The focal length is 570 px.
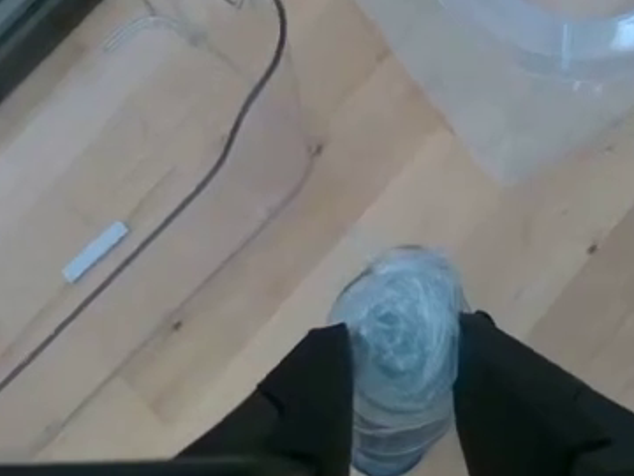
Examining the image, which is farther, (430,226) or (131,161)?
(131,161)

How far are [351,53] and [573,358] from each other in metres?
0.182

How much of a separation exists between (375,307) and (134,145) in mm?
236

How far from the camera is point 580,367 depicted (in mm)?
240

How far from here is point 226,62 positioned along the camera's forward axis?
307mm

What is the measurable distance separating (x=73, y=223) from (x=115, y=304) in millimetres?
51

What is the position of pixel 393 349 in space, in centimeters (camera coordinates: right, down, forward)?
(1.4, 2.0, 10.3)

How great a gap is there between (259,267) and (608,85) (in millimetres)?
189

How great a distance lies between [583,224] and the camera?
25.4 cm

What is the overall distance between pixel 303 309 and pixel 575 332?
4.78 inches

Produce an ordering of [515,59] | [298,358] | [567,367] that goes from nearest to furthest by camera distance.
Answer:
1. [298,358]
2. [515,59]
3. [567,367]

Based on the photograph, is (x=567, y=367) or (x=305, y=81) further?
(x=305, y=81)

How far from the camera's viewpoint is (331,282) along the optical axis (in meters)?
0.269

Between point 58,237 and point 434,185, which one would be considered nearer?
point 434,185

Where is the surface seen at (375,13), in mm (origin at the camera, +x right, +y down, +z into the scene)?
(31, -118, 298)

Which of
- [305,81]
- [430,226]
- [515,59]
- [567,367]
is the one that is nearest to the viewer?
[515,59]

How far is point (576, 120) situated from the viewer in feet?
0.870

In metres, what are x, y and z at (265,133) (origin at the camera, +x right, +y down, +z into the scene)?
(-0.026, -0.054, 0.293)

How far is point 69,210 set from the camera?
30.4 centimetres

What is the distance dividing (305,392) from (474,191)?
0.692ft

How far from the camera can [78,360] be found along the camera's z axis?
0.283 metres

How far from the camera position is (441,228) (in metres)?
0.266

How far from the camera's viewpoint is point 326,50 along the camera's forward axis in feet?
0.978
